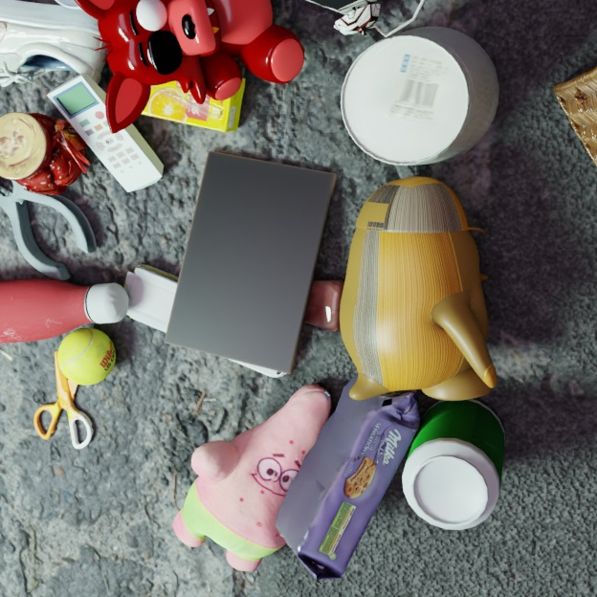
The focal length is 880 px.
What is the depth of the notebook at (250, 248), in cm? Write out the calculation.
Opposite edges: (276, 162), (228, 359)
Real size ≈ 21.1 cm
Size in the image = sqrt((276 - 228)^2 + (359 - 162)^2) = 203 px
Distance = focal length * real size / size in the image = 880 * 21.1 / 203 = 91.5 cm
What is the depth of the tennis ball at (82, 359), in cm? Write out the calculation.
Opposite edges: (55, 355), (116, 355)
Real size ≈ 6.9 cm
Size in the image = 116 - 55 = 61 px
Distance = focal length * real size / size in the image = 880 * 6.9 / 61 = 99.5 cm
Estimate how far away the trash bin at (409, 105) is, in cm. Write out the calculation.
Opposite edges: (341, 94), (499, 94)
Real size ≈ 14.1 cm
Size in the image = 499 - 341 = 158 px
Distance = focal length * real size / size in the image = 880 * 14.1 / 158 = 78.5 cm
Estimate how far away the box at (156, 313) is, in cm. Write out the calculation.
Opposite edges: (130, 307), (287, 374)
Real size ≈ 18.8 cm
Size in the image = sqrt((287 - 130)^2 + (374 - 307)^2) = 171 px
Distance = focal length * real size / size in the image = 880 * 18.8 / 171 = 96.7 cm
